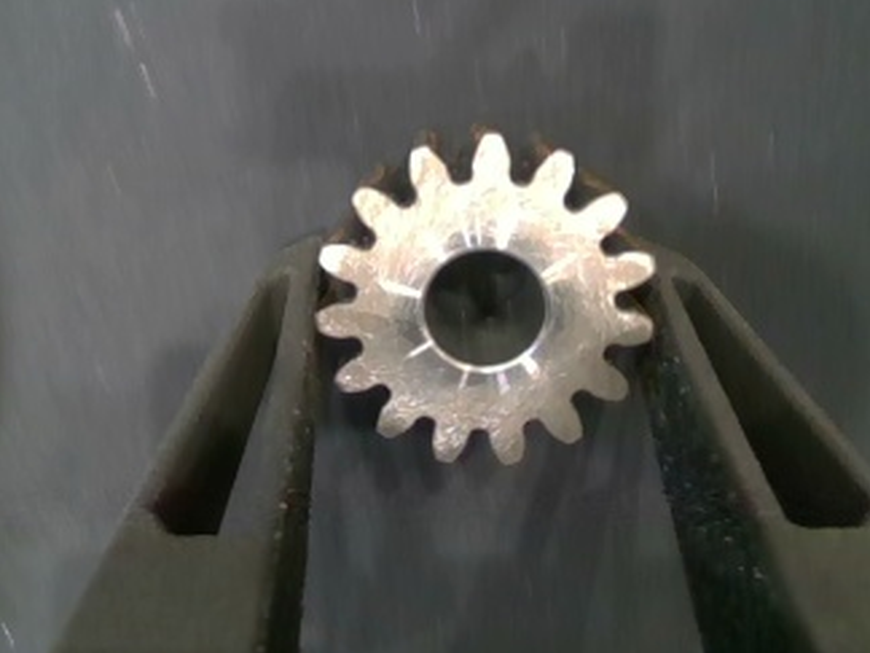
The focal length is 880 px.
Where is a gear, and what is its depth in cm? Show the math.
Position in the image: (484, 251)
Edges: (480, 427), (492, 132)
Span in the image = sqrt((492 - 480)**2 + (427 - 132)**2) = 295 px
Actual span ~ 3.8 cm
Depth = focal length * actual span / span in the image = 880 * 3.8 / 295 = 11.3 cm
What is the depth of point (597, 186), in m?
0.113
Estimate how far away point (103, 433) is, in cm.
14.3
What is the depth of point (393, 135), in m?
0.125
